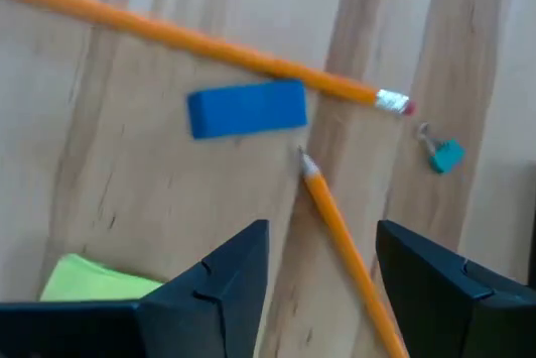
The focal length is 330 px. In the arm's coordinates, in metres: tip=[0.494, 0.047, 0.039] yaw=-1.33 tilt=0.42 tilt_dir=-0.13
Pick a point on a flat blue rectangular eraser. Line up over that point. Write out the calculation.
Flat blue rectangular eraser: at (248, 108)
Going straight down, the gripper lands at: (305, 219)
Error right in the image ≈ -0.026 m
Error up in the image ≈ 0.048 m
Image right, in the arm's axes = (cos(yaw), sin(yaw)) = (cos(-1.33), sin(-1.33)) = (0.238, -0.971)
Image up, in the arm's axes = (-sin(yaw), cos(yaw)) = (0.971, 0.238)
Move = error right × image right + error up × image up = -0.026 × (0.238, -0.971) + 0.048 × (0.971, 0.238) = (0.040, 0.037) m
Goal = tip + move = (0.494, 0.047) + (0.040, 0.037) = (0.534, 0.084) m
Length of the move = √(0.040² + 0.037²) = 0.054 m
Lined up already (within 0.02 m)? 0.054 ≥ 0.02, so no
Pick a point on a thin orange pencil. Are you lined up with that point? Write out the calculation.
Thin orange pencil: at (346, 252)
Going straight down, the gripper lands at: (305, 219)
Error right in the image ≈ 0.019 m
Error up in the image ≈ -0.015 m
Image right, in the arm's axes = (cos(yaw), sin(yaw)) = (cos(-1.33), sin(-1.33)) = (0.238, -0.971)
Image up, in the arm's axes = (-sin(yaw), cos(yaw)) = (0.971, 0.238)
Move = error right × image right + error up × image up = 0.019 × (0.238, -0.971) + (-0.015) × (0.971, 0.238) = (-0.010, -0.022) m
Goal = tip + move = (0.494, 0.047) + (-0.010, -0.022) = (0.484, 0.025) m
Length of the move = √((-0.010)² + (-0.022)²) = 0.024 m
Lined up (within 0.02 m)? 0.024 ≥ 0.02, so no
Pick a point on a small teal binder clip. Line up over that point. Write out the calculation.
Small teal binder clip: at (444, 153)
Going straight down, the gripper lands at: (305, 219)
Error right in the image ≈ 0.069 m
Error up in the image ≈ 0.032 m
Image right, in the arm's axes = (cos(yaw), sin(yaw)) = (cos(-1.33), sin(-1.33)) = (0.238, -0.971)
Image up, in the arm's axes = (-sin(yaw), cos(yaw)) = (0.971, 0.238)
Move = error right × image right + error up × image up = 0.069 × (0.238, -0.971) + 0.032 × (0.971, 0.238) = (0.047, -0.059) m
Goal = tip + move = (0.494, 0.047) + (0.047, -0.059) = (0.541, -0.012) m
Length of the move = √(0.047² + (-0.059)²) = 0.075 m
Lined up already (within 0.02 m)? 0.075 ≥ 0.02, so no
